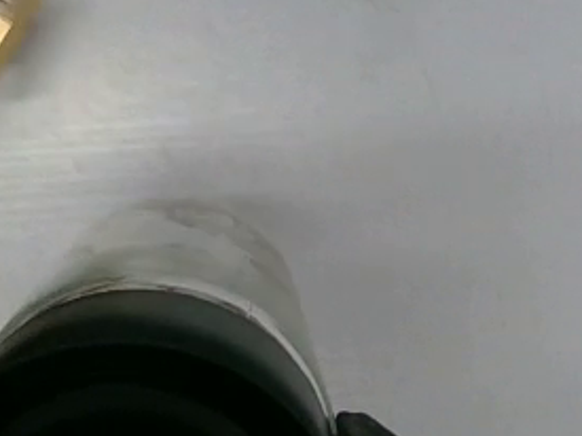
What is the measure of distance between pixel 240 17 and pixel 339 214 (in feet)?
0.248

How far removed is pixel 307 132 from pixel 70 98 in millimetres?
83

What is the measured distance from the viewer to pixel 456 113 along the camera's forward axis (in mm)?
304

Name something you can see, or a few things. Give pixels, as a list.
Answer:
- black-capped jar [191, 265]

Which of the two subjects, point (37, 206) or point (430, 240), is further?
point (430, 240)

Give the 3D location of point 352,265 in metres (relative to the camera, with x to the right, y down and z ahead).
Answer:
(0.021, 0.017, 0.302)

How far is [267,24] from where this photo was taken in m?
0.294

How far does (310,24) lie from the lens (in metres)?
0.296

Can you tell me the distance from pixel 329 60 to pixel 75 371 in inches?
8.06

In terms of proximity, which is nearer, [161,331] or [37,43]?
[161,331]

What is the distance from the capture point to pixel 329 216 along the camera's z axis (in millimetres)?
300

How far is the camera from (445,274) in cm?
30.7

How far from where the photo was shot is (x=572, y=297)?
31.4 centimetres

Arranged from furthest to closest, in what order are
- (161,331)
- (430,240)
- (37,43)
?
(430,240)
(37,43)
(161,331)

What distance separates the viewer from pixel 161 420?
0.112 meters

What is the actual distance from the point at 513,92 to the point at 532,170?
0.028 m

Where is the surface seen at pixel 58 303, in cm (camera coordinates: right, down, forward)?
(-3.8, 1.4, 13.3)

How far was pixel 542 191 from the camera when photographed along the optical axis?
310 mm
